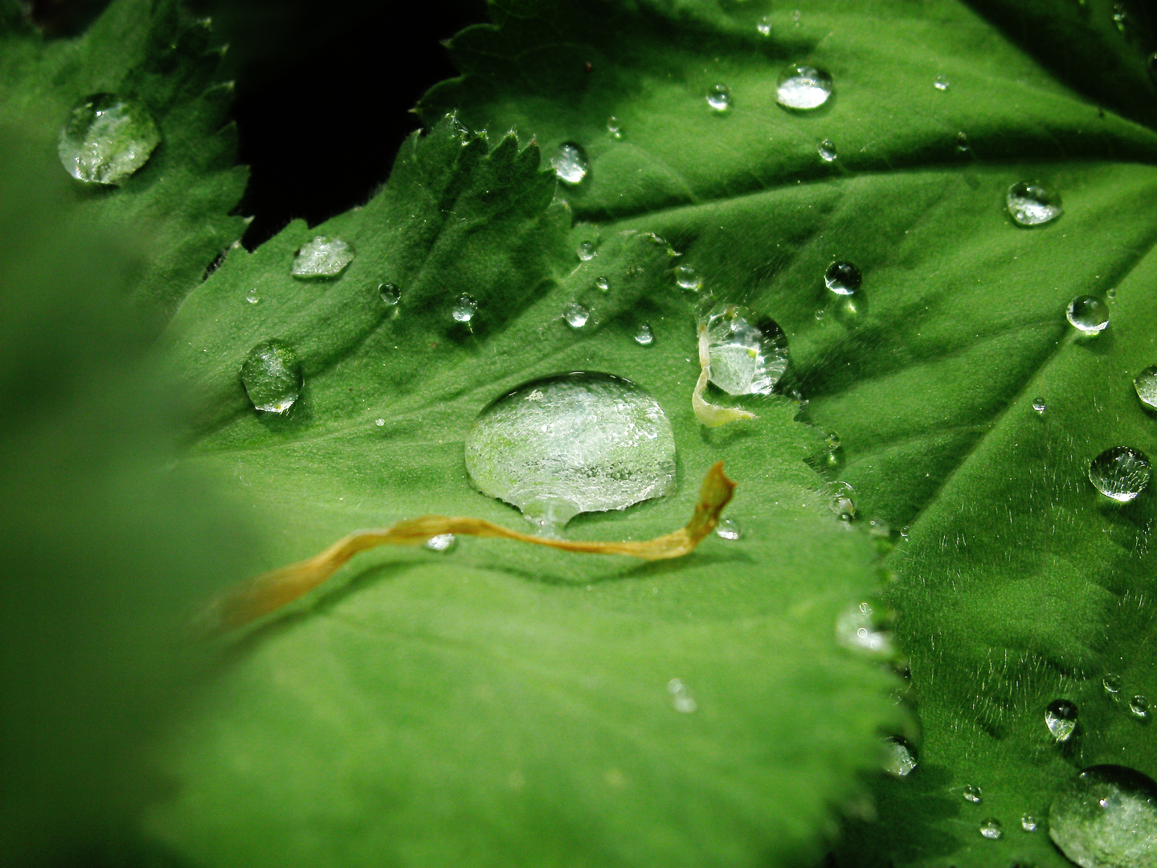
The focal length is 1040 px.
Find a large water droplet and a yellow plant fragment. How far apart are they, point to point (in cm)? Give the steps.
Large water droplet: at (573, 447), depth ≈ 5.1 cm
Yellow plant fragment: at (428, 526), depth ≈ 4.4 cm
Offset across the image ≈ 0.7 cm
Depth offset = 5.1 - 4.4 = 0.7 cm
Distance = √(offset across the image² + depth offset²) = √(0.7² + 0.7²) = 1.0 cm
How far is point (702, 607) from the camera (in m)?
0.043
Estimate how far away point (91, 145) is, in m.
0.056
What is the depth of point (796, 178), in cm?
6.2
